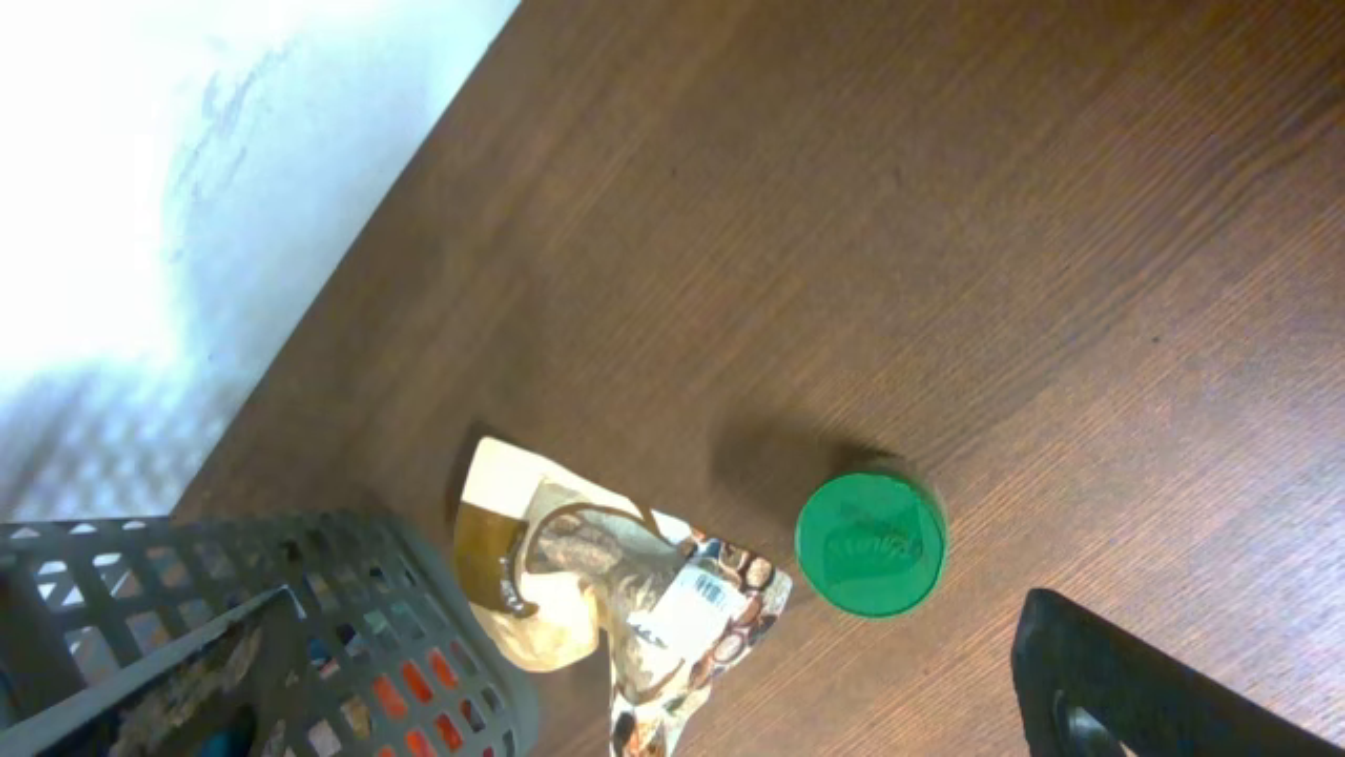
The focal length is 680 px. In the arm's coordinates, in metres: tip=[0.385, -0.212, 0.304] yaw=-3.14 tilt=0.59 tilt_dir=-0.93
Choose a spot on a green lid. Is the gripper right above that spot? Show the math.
Green lid: pixel (871, 535)
Going straight down, the gripper lands at: (857, 470)
Error right in the picture ≈ 0.006 m
Error up in the picture ≈ -0.028 m
Picture right, in the arm's axes = (cos(yaw), sin(yaw)) = (cos(-3.14), sin(-3.14)) = (-1.000, -0.002)
Picture up, in the arm's axes = (-sin(yaw), cos(yaw)) = (0.002, -1.000)
Move = error right · picture right + error up · picture up = 0.006 · (-1.000, -0.002) + (-0.028) · (0.002, -1.000) = (-0.006, 0.028) m
Target = tip + move = (0.385, -0.212) + (-0.006, 0.028) = (0.379, -0.184) m
Length of the move = √((-0.006)² + 0.028²) = 0.029 m
Lined up (within 0.02 m)? 0.029 ≥ 0.02, so no
